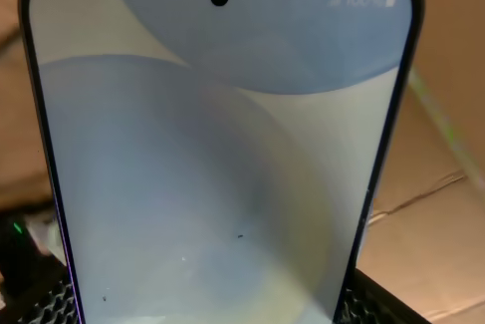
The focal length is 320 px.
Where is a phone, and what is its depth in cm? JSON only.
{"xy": [219, 94], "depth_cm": 6.9}
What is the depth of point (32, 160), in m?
0.39
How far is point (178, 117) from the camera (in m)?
0.07
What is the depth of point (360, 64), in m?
0.06
